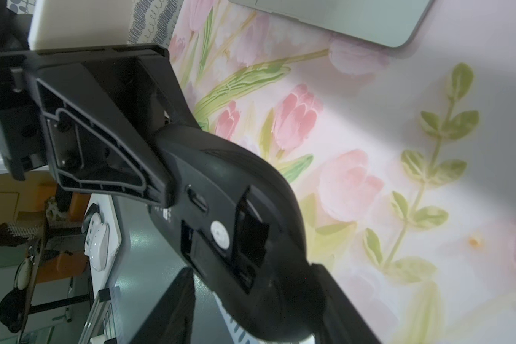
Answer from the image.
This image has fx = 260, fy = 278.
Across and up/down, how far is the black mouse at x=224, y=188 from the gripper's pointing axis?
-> left: 0.010 m and up: 0.032 m
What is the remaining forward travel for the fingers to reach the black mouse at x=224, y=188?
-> 0.010 m
